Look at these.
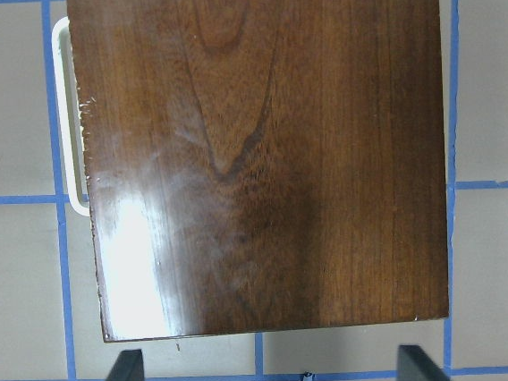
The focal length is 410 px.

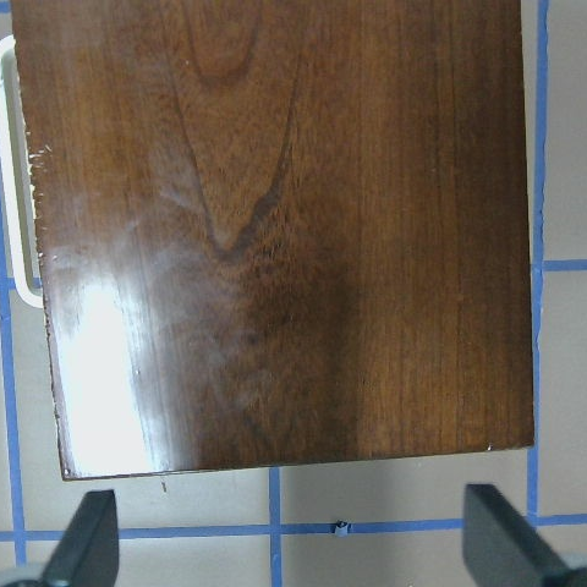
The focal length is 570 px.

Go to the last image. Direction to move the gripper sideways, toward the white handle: left.
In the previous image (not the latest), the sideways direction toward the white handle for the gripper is left.
